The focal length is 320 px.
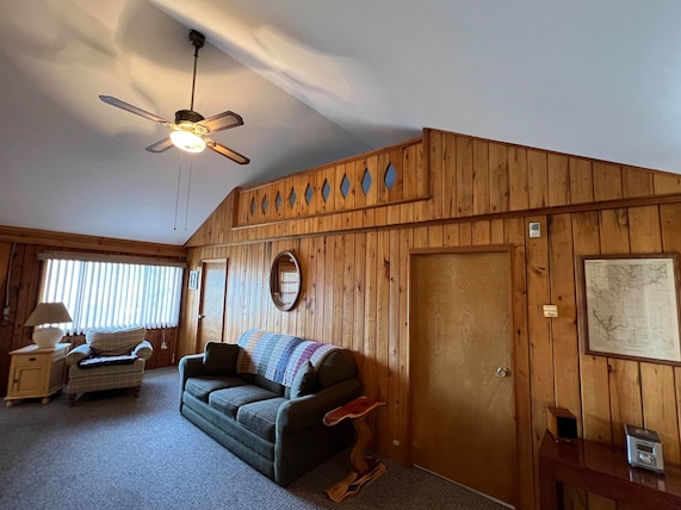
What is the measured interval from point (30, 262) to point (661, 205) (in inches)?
276

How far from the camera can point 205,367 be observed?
382cm

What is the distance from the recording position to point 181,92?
323cm

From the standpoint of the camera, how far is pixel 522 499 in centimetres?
233

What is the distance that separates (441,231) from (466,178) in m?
0.51

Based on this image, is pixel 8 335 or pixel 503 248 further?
pixel 8 335

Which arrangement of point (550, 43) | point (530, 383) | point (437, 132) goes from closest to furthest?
point (550, 43) → point (530, 383) → point (437, 132)

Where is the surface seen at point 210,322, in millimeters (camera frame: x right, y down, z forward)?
(-2241, 1152, 5415)

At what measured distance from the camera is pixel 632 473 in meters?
1.75

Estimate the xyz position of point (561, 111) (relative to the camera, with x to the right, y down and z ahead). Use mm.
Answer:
(1090, -714, 1582)

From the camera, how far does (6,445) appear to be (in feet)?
9.73

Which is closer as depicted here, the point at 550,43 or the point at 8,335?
the point at 550,43

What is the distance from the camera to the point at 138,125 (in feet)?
11.7

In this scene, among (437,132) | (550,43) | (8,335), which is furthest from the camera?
(8,335)

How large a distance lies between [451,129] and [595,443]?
2424 mm

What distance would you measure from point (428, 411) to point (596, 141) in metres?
2.41

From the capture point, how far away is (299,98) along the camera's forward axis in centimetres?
325

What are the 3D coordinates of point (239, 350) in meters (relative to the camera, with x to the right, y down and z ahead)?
(-1.30, 1.22, 4.03)

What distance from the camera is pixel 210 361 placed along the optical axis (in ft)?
12.6

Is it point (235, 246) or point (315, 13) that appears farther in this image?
point (235, 246)

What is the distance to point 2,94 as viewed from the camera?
290 centimetres

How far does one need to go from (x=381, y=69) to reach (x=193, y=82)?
1982 millimetres

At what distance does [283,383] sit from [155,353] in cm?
367
